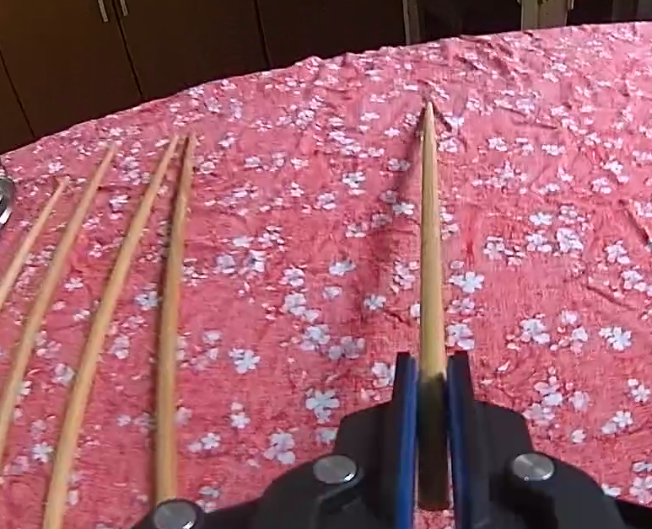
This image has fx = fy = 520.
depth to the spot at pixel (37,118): 52.0 inches
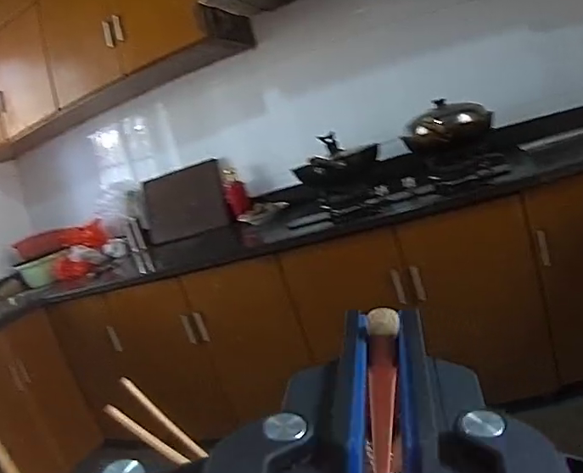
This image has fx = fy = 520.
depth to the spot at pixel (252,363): 68.5 inches
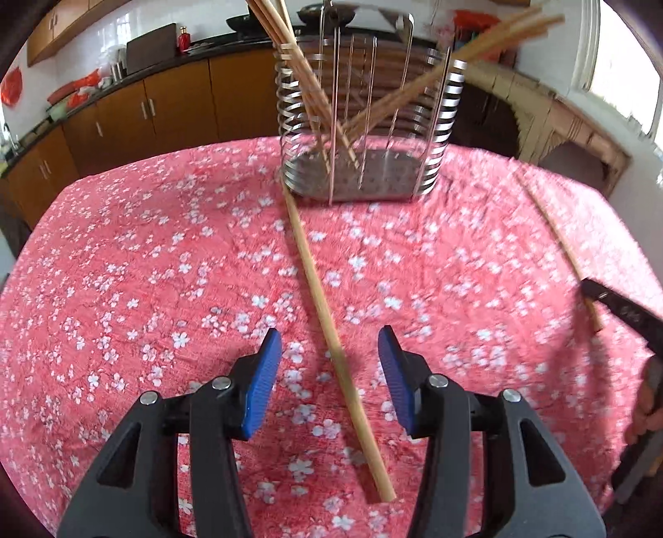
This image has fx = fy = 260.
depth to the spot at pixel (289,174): 8.2 inches
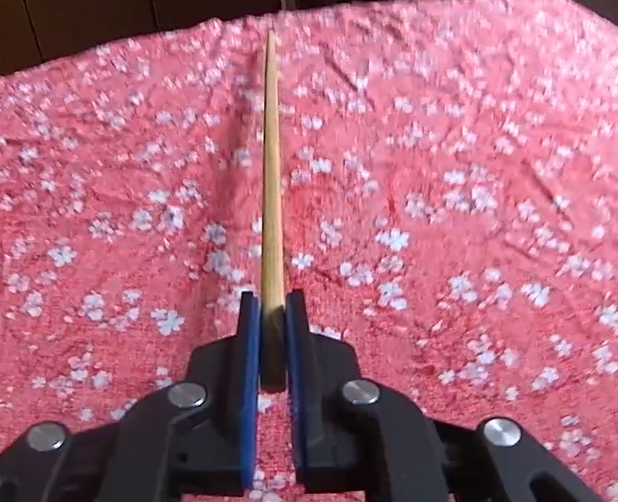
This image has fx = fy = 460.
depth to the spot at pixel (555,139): 9.2 inches
